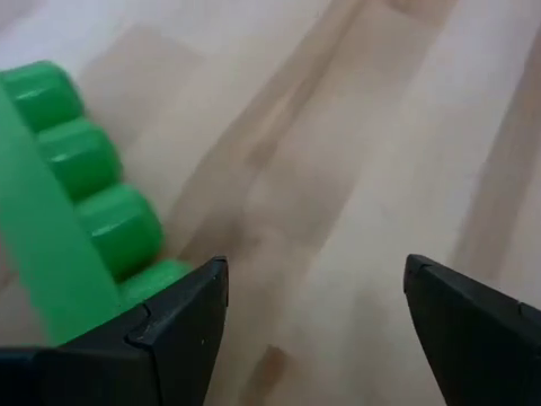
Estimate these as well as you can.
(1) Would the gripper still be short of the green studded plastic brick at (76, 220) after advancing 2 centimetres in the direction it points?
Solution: no
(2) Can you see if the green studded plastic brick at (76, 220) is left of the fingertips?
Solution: yes
